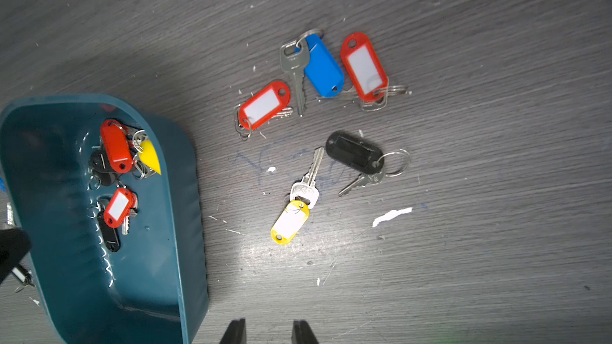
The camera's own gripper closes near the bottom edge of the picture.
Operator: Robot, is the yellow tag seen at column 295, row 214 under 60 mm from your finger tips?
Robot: no
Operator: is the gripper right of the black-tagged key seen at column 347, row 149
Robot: no
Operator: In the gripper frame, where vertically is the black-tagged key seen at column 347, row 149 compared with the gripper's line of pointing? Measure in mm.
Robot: Approximately 38 mm up.
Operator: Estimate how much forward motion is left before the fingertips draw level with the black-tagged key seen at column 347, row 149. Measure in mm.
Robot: It's 124 mm.
